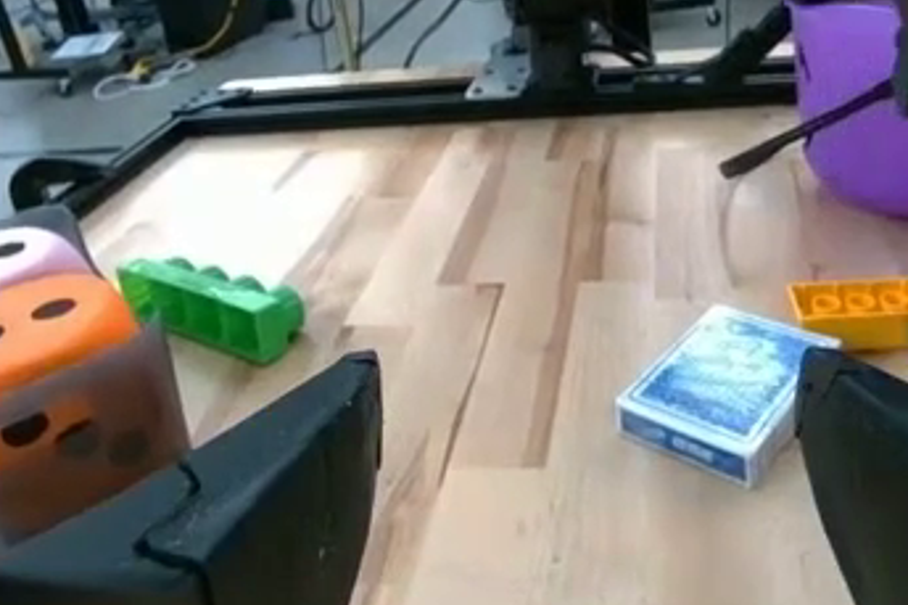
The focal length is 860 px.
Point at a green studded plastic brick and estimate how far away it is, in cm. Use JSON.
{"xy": [212, 307], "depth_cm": 46.9}
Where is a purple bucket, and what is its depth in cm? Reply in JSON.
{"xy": [888, 159], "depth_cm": 49.4}
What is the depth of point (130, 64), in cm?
440.2
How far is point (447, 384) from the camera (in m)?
0.429
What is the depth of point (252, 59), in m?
4.288
